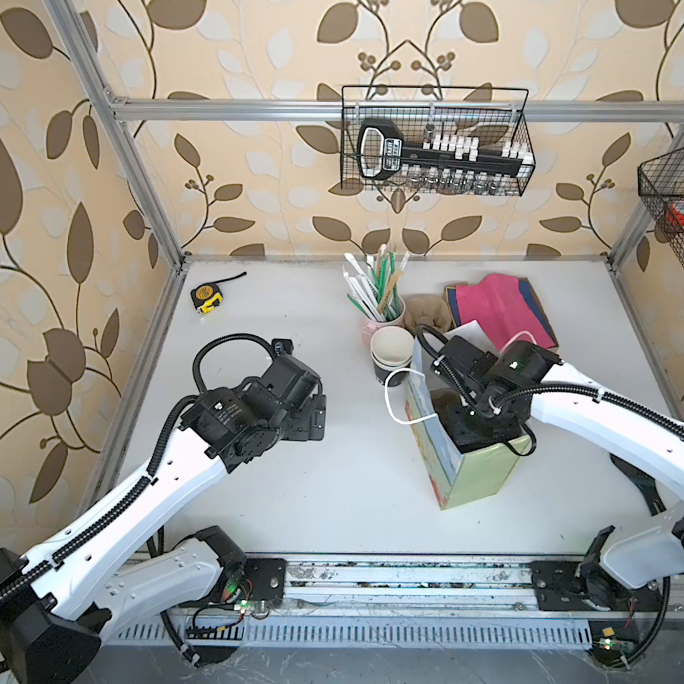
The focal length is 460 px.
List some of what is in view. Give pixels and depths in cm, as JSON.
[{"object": "yellow black tape measure", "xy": [207, 297], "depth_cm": 111.0}, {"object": "aluminium base rail", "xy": [344, 601], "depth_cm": 74.3}]
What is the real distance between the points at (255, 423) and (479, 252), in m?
0.896
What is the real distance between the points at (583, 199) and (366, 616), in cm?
99.6
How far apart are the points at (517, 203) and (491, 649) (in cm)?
89.9
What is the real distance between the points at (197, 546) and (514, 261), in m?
0.977
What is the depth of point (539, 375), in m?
0.533
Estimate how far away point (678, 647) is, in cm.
70.0
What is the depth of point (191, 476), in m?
0.462
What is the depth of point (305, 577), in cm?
76.6
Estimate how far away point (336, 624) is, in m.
0.723
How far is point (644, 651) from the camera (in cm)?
69.5
